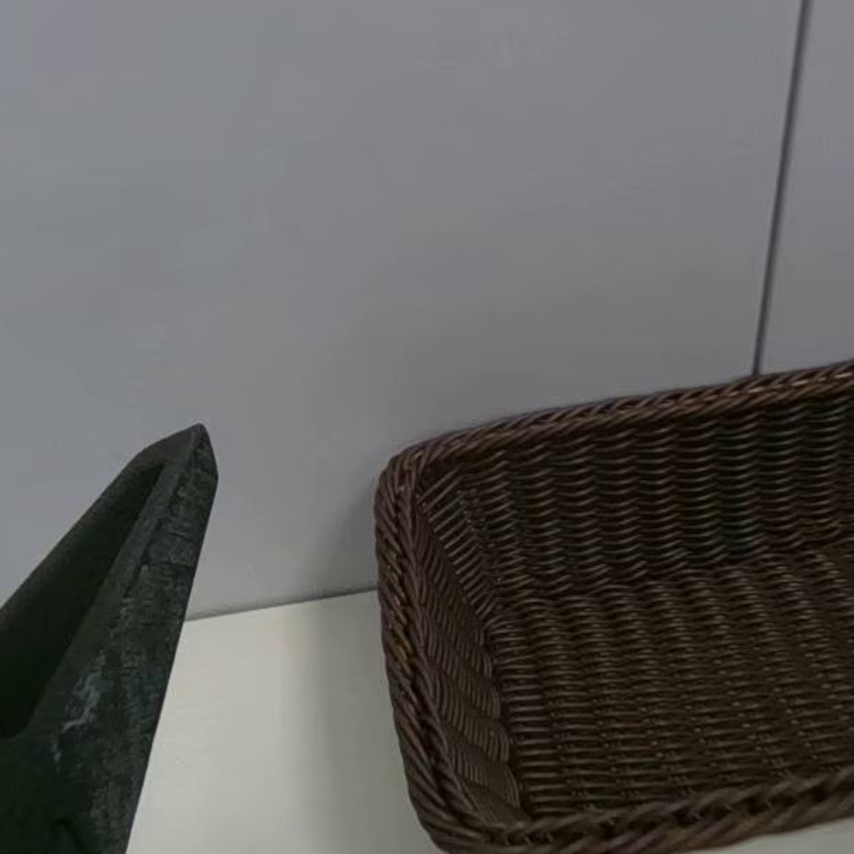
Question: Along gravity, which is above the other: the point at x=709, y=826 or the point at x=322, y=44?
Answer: point at x=322, y=44

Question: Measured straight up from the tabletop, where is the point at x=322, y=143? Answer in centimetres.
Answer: 25.0

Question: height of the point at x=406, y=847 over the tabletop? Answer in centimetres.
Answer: 0.0

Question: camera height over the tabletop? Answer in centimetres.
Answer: 38.5

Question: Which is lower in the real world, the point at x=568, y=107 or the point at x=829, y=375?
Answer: point at x=829, y=375

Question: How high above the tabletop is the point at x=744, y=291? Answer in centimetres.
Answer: 15.5

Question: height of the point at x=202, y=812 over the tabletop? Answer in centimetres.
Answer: 0.0

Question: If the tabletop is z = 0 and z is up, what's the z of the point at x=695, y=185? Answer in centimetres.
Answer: 20.9

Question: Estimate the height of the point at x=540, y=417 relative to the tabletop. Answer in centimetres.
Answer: 11.0

